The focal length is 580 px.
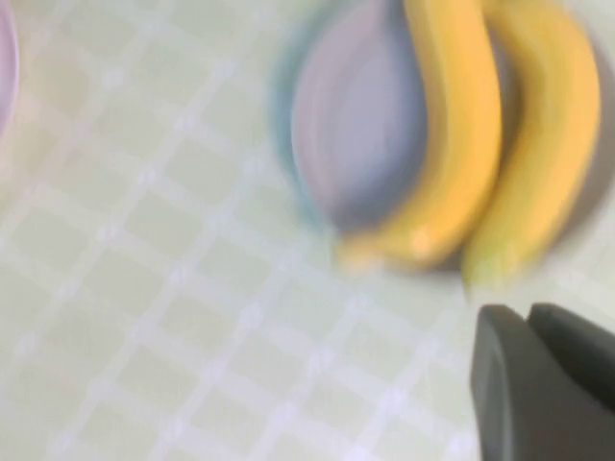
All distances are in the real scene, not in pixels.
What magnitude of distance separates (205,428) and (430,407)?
135 millimetres

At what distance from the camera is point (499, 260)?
1.077 ft

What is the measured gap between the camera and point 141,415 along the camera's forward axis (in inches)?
13.05

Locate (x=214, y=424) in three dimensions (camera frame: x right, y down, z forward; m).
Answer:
(-0.049, 0.109, 0.338)

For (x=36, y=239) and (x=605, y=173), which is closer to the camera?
(x=36, y=239)

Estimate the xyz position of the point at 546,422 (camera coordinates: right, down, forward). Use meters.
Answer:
(0.033, 0.025, 0.078)

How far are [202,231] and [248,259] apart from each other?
0.031 meters

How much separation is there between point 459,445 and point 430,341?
0.064 m

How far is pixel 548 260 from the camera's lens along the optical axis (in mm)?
359

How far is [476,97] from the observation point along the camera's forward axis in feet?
1.065

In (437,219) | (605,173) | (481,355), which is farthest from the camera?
(605,173)

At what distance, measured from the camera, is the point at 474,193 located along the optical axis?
0.320m

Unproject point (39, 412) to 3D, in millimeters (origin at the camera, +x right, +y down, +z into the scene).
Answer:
(-145, 98, 325)

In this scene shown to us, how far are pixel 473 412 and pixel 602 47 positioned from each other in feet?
0.798

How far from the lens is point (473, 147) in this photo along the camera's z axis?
0.321 meters

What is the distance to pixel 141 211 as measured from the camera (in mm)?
333

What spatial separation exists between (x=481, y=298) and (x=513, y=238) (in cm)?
4.9

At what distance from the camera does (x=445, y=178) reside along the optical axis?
1.061ft

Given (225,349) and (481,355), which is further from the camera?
(225,349)

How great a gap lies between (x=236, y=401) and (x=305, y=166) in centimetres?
14.5

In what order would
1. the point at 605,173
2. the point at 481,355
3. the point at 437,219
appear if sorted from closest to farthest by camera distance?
the point at 481,355 < the point at 437,219 < the point at 605,173

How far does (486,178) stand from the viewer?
324 millimetres
